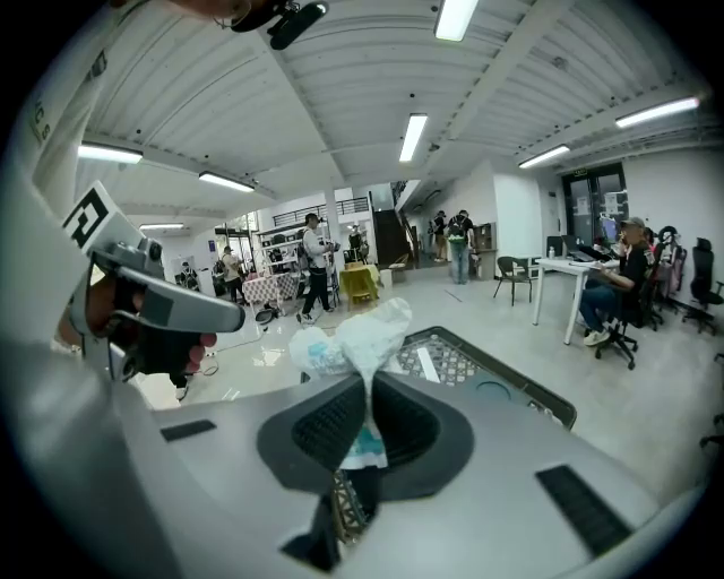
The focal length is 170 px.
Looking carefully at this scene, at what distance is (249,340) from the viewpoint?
224.4 centimetres

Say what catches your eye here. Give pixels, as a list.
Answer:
- crumpled white wrapper (356,339)

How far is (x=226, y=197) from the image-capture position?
317.1cm

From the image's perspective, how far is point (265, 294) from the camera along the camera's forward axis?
2.98 m

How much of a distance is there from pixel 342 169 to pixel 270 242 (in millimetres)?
2515

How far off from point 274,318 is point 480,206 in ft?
17.20

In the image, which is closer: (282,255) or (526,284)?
(526,284)

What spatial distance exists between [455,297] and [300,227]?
394.3 cm

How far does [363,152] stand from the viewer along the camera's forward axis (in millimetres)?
2771

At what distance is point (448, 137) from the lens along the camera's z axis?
2.12 metres

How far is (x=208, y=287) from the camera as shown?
15.824 feet

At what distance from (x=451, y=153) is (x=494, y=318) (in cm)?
334.6

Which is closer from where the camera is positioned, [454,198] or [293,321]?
[293,321]

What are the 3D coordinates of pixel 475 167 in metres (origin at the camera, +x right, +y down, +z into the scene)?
(2.611, -2.950, 3.246)

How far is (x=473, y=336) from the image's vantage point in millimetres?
1678

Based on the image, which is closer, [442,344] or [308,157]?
[442,344]

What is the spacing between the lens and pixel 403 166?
3580 millimetres

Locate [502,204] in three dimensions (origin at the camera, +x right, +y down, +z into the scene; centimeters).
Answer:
(292.9, -184.9, 293.4)
